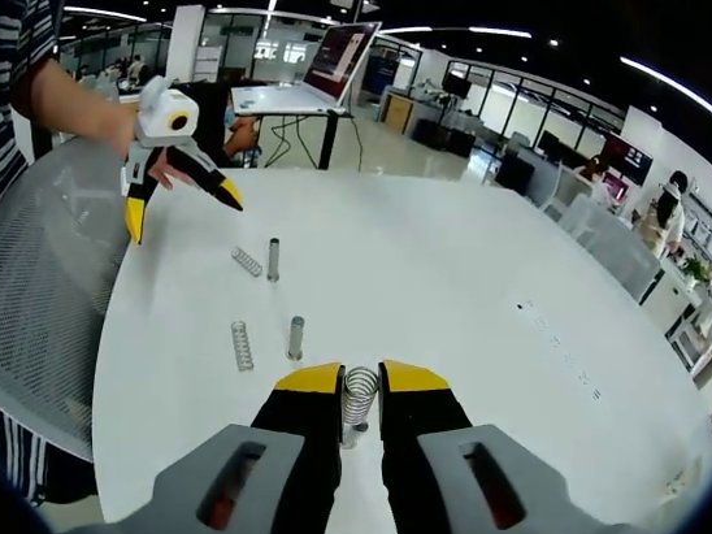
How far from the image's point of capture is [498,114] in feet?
15.147

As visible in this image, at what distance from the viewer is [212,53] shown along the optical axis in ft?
11.716

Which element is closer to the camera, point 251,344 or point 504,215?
point 251,344

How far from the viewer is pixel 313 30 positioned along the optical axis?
12.730 feet

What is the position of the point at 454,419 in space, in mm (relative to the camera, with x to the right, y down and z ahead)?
(28, 44, 67)

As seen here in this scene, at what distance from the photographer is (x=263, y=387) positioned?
0.228m

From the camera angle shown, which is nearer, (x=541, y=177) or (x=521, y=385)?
(x=521, y=385)

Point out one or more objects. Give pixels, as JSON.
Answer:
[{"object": "grey mesh chair", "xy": [31, 276]}]

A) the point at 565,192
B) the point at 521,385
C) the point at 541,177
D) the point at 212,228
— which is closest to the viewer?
the point at 521,385

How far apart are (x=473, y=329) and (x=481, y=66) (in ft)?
21.444

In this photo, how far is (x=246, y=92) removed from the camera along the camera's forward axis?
622 mm

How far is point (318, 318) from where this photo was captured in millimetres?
308

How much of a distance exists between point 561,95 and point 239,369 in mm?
6419

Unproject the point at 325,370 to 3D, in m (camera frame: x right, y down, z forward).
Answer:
(-0.012, 0.042, 0.105)

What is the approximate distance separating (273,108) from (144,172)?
374mm

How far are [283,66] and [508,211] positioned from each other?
17.586 ft

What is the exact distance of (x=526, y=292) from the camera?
44.0cm

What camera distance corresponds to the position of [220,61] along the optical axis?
3743 mm
